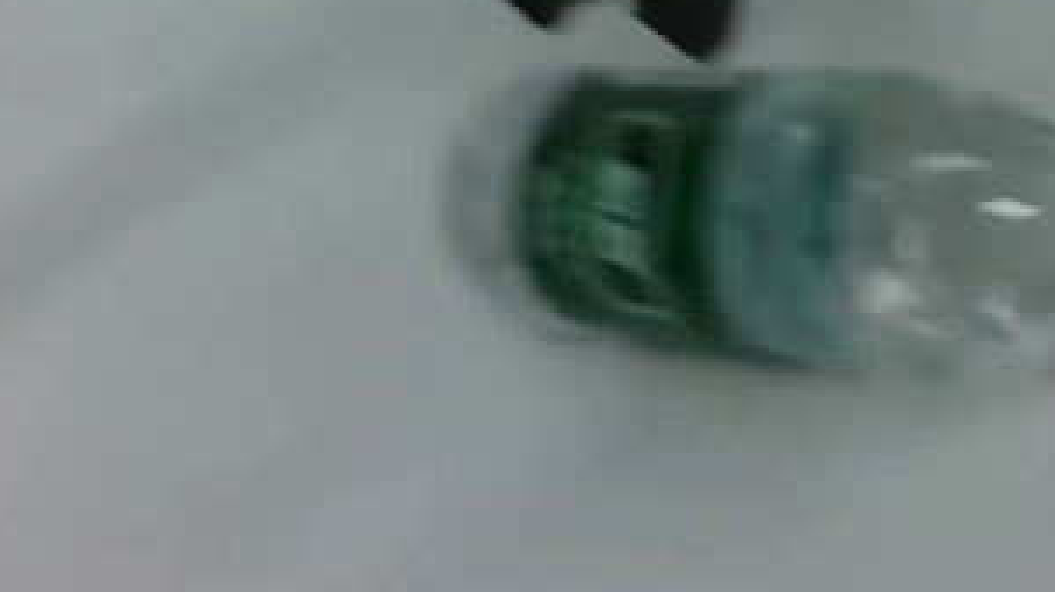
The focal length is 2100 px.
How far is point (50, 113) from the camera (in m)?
0.704
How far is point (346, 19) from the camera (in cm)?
66.8
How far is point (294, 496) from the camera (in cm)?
48.6
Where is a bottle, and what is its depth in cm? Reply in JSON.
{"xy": [819, 217], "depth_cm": 40.1}
